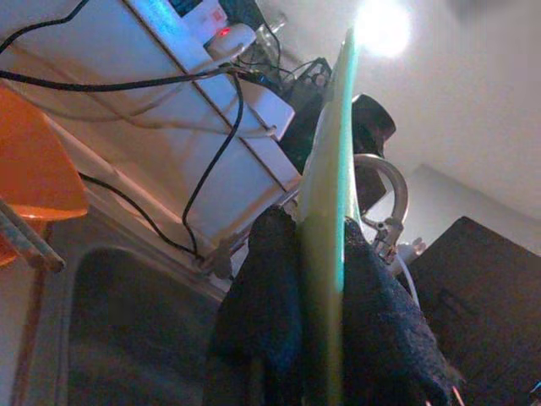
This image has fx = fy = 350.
Which is further into the scene, the surface at (287, 170) or the surface at (161, 24)?
surface at (287, 170)
Which one's further back, the surface at (45, 100) or the surface at (25, 319)?
surface at (45, 100)
Depth-wise, the surface at (80, 88) or the surface at (241, 93): which comes first?
surface at (80, 88)
Report the depth value at the surface at (283, 190). In cm, please. A rough figure will do. Digits only.
61
